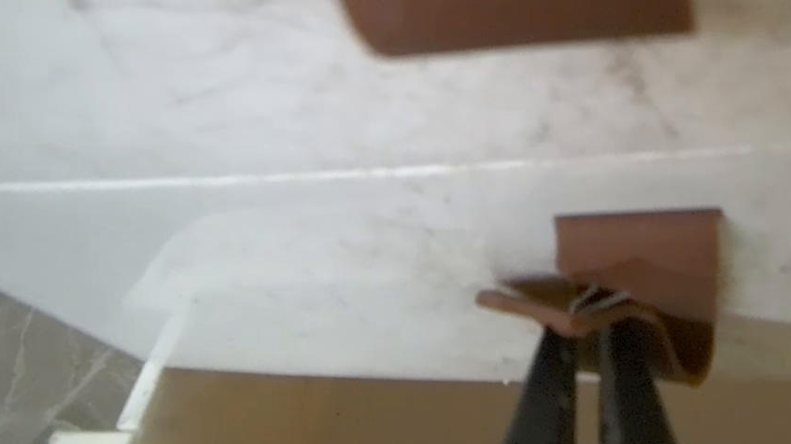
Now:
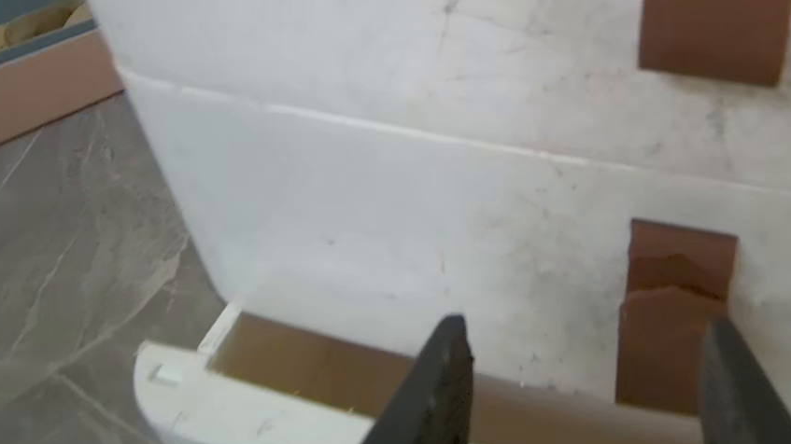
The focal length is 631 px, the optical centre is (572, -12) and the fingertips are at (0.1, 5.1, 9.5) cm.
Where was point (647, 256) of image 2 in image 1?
[584, 267]
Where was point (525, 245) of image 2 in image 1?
[427, 266]
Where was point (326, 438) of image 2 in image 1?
out of view
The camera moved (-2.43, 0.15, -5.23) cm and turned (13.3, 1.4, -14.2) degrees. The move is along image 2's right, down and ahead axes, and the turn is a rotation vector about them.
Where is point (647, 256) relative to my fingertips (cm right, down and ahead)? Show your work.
In image 1: (584, 267)
Lens distortion: small
With the camera's turn undone = (584, 267) rotated by (-13.3, -1.4, 14.2) degrees = (470, 456)
Parallax in y = 456 − 256 = 200 px
Pixels from centre = 456 − (-12) = 468 px
Depth = (focal length × move down − pixels from centre × move ahead) / parallax = (631 × 0.15 − 468 × (-5.23)) / 200 = (94.65 − (-2447.64)) / 200 = 2542.29 / 200 = 12.7 cm
Right of the camera ≈ 1.5 cm
Down from the camera ≈ 5.0 cm
From the fingertips = (right, down, depth) − fingertips = (1.5, 5.0, 12.7) − (0.1, 5.1, 9.5) = (1.4, -0.1, 3.2) cm
Between the fingers? no
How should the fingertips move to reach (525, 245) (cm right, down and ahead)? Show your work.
In image 1: (427, 266)
Lens distortion: small
With the camera's turn undone = (427, 266) rotated by (-13.3, -1.4, 14.2) degrees = (296, 410)
Parallax in x = 296 − 525 = -229 px
Pixels from centre = 296 − 572 = -276 px
Depth = (focal length × move right − pixels from centre × move ahead) / parallax = (631 × (-2.43) − (-276) × (-5.23)) / (-229) = (-1533.33 − 1443.48) / (-229) = -2976.81 / (-229) = 13.0 cm
Right of the camera ≈ -1.0 cm
Down from the camera ≈ 5.0 cm
From the fingertips = (right, down, depth) − fingertips = (-1.0, 5.0, 13.0) − (0.1, 5.1, 9.5) = (-1.1, -0.1, 3.5) cm
Between the fingers? no
